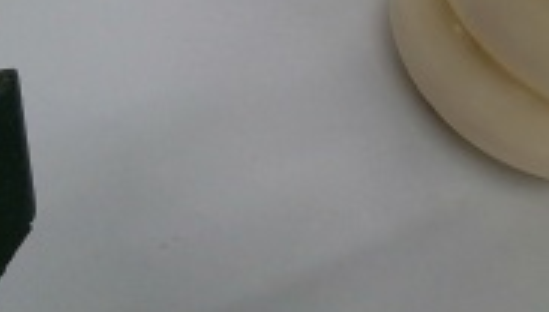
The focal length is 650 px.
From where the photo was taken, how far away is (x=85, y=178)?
0.545 ft

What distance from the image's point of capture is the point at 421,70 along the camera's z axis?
0.182 metres

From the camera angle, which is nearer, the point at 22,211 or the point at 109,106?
the point at 22,211

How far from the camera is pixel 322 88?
7.46 inches

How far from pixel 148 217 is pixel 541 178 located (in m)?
0.112

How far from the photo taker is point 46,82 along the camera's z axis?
176 mm

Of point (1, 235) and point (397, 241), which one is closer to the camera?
point (1, 235)

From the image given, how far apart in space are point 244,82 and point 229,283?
0.189 ft

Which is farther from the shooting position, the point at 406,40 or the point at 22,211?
the point at 406,40

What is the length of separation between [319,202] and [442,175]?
3.7cm

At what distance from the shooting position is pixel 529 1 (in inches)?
5.49

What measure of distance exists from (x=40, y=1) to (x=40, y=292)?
8.4cm

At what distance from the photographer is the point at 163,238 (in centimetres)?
16.3

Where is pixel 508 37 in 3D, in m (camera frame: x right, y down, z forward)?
(0.055, -0.028, 0.148)

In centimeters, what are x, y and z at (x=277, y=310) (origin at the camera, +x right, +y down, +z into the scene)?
(0.1, 3.6, 16.0)

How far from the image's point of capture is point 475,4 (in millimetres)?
152

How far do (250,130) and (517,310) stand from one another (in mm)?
84

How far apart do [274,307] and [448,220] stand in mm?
54

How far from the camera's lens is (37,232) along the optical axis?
0.518 ft

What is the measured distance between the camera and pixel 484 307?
6.62 inches

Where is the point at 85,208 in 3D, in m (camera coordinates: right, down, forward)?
(-0.046, 0.012, 0.163)
